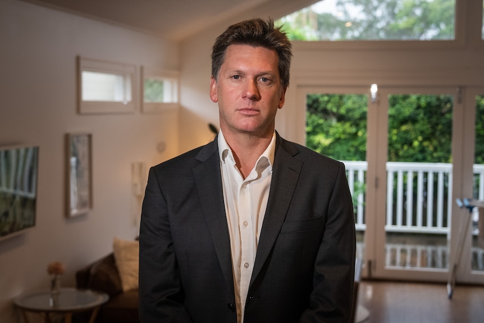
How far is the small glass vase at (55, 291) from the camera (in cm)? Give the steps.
Opposite edges: (55, 274), (54, 307)
Physical size: about 22.9 cm
Size in pixels = sqrt((55 - 54)^2 + (307 - 274)^2) = 33 px
Focal length: about 620 px
Distance = focal length * physical size / size in pixels = 620 * 22.9 / 33 = 430.2 cm
